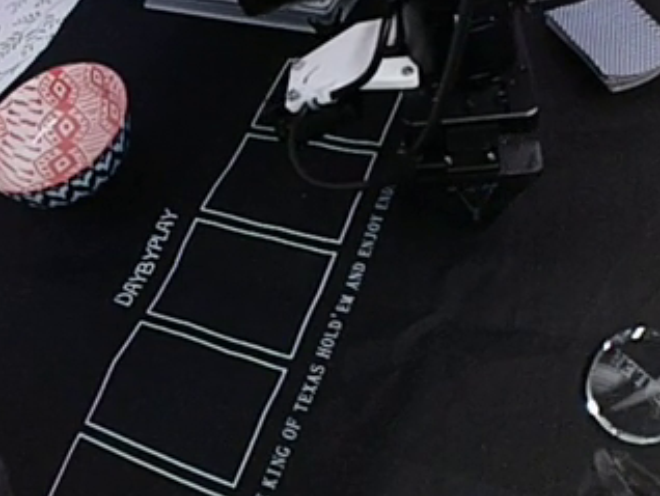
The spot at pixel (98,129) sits 0.489 m from the camera.
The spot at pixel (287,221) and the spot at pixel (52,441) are 0.193 m apart.
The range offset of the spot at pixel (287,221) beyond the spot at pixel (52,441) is 0.060 m.
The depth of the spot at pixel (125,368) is 0.394 m.
